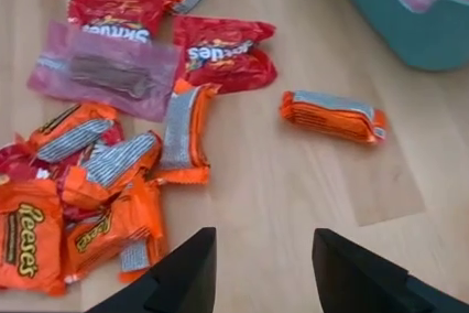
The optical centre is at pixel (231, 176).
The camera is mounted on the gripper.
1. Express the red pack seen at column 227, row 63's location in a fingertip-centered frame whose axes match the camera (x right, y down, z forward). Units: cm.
(-1.5, -10.5, 15.8)
